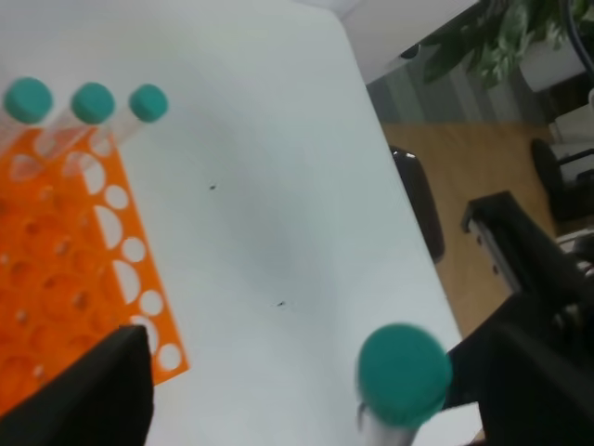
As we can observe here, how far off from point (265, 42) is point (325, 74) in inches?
3.04

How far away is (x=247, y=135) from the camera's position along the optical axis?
1.540 feet

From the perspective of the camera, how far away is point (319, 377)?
0.43 metres

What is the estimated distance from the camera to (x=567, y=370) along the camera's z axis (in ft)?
0.32

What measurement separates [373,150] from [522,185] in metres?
2.85

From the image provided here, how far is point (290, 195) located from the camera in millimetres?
484

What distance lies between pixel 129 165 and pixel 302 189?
164mm

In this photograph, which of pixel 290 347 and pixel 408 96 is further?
pixel 408 96

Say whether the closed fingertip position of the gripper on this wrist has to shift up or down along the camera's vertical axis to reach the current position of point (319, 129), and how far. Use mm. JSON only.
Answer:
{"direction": "up", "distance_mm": 123}

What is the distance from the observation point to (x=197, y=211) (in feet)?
1.34

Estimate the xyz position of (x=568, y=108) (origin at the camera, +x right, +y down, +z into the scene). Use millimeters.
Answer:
(1834, -815, 3915)

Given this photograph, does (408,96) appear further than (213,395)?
Yes

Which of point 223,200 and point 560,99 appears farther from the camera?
point 560,99

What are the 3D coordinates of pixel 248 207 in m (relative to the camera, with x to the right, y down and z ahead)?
(-0.043, -0.015, 0.444)

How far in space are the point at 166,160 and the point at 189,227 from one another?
0.169 feet

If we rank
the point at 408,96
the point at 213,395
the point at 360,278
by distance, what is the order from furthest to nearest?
the point at 408,96 → the point at 360,278 → the point at 213,395

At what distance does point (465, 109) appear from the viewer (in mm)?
2993

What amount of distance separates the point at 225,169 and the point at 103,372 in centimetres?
35.0

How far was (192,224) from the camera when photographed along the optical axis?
402 millimetres

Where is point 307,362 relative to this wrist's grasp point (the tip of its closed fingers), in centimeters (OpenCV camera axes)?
(0.1, 7.4, 30.7)

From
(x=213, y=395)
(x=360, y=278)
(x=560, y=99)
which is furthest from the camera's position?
(x=560, y=99)

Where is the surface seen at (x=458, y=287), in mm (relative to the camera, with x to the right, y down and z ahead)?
(656, 256, 2377)

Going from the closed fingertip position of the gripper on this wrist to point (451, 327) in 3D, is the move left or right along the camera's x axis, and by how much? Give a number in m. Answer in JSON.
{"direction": "right", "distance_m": 0.148}

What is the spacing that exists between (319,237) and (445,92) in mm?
2605

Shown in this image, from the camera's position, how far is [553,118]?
3.99 m

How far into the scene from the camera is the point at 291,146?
50.5 cm

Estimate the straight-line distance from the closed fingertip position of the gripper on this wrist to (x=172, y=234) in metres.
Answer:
0.28
